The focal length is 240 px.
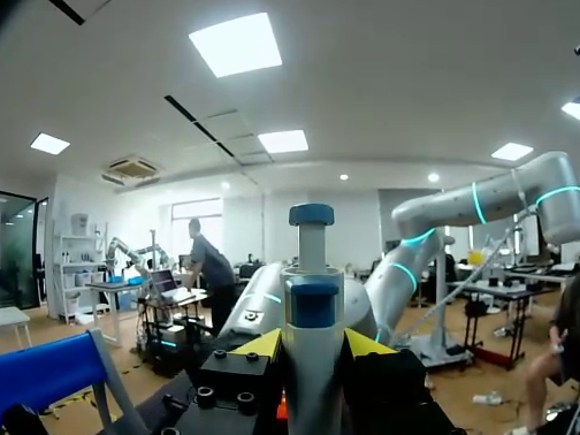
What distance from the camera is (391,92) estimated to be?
2.080 meters

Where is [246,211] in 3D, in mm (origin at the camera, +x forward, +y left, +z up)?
(5539, 985, 151)

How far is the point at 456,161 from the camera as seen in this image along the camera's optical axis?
11.575 ft

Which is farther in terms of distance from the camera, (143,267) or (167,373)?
(143,267)

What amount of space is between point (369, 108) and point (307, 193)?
3132 millimetres

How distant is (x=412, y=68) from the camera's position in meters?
1.669

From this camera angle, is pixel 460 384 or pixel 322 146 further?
pixel 322 146

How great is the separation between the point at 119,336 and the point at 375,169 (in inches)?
185.67

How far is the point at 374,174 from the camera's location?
14.278 feet

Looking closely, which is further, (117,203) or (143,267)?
(117,203)

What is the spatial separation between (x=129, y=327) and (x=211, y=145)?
3.003 meters

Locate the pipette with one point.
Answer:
[312,376]

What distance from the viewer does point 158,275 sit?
2043 mm

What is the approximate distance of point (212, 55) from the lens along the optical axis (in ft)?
4.988

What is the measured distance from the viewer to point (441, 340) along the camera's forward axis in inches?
73.41

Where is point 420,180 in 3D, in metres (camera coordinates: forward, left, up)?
(4.531, -2.684, 0.830)

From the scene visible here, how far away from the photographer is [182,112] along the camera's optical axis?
2.283m

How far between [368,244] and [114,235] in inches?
219.59
